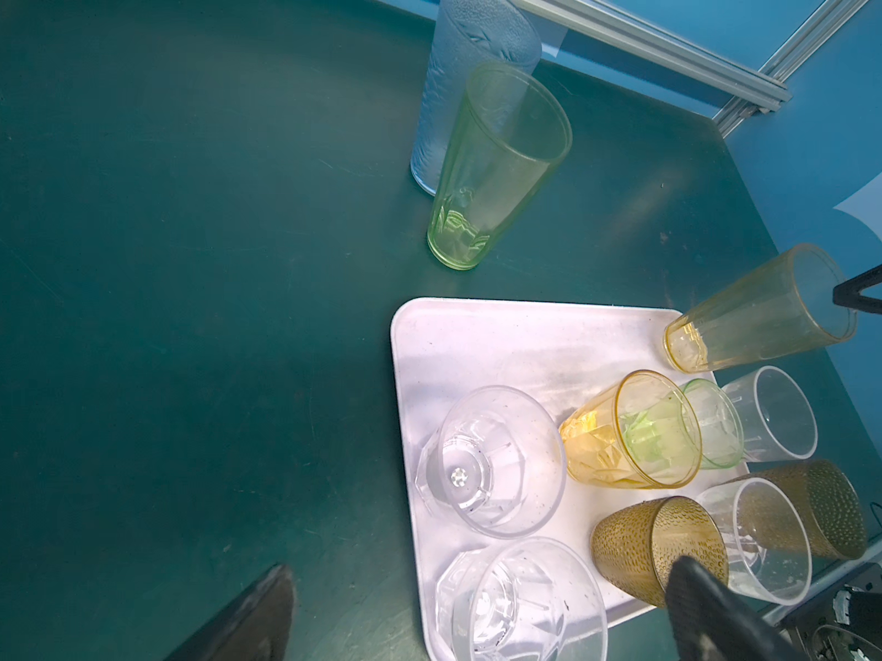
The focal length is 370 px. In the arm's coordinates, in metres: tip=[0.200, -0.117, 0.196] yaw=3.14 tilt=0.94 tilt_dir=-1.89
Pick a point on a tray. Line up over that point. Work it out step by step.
Tray: pixel (555, 350)
Spot straight below the gripper: (369, 554)
Offset right in the image: about 0.162 m
Offset up in the image: about 0.167 m
Image right, in the arm's axes = (cos(yaw), sin(yaw)) = (cos(3.14), sin(3.14)) = (-1.000, 0.002)
Image up, in the arm's axes = (-sin(yaw), cos(yaw)) = (-0.002, -1.000)
Move = offset right * image right + offset up * image up = 0.162 * (-1.000, 0.002) + 0.167 * (-0.002, -1.000) = (-0.162, -0.167) m
New position = tip + move = (0.200, -0.117) + (-0.162, -0.167) = (0.038, -0.284) m
Length of the move = sqrt((-0.162)^2 + (-0.167)^2) = 0.233 m
Lined up before the move (within 0.02 m)? 0.233 >= 0.02, so no
